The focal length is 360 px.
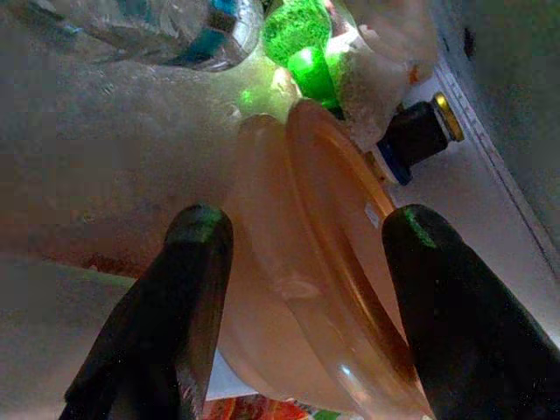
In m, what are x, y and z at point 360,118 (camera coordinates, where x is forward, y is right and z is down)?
(0.338, 0.072, -0.089)

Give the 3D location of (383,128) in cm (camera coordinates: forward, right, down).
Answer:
(36.7, 10.2, -8.6)

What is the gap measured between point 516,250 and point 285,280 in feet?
1.278

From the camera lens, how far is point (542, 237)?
0.376 metres

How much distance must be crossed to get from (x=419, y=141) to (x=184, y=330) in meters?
0.428

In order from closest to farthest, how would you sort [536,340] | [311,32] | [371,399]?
[536,340] < [371,399] < [311,32]

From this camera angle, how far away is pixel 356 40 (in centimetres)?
33.6

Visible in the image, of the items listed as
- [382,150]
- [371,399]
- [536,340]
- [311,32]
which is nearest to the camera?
[536,340]

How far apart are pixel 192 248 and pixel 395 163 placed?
1.287ft

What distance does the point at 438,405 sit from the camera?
71 millimetres

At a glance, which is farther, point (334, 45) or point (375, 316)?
point (334, 45)

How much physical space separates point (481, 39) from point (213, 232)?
11.43 inches

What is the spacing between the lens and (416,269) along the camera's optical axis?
0.262 ft

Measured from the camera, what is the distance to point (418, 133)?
0.430 metres

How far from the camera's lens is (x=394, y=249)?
0.093m

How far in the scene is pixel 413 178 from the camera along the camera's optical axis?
47.5 cm

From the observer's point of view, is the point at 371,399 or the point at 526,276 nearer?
the point at 371,399

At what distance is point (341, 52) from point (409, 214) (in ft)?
0.941

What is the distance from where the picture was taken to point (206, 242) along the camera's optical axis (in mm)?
79

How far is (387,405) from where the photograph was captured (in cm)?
8.0

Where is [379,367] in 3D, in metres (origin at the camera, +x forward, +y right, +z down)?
(0.081, 0.022, 0.036)

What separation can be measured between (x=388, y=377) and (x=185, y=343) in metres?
0.049
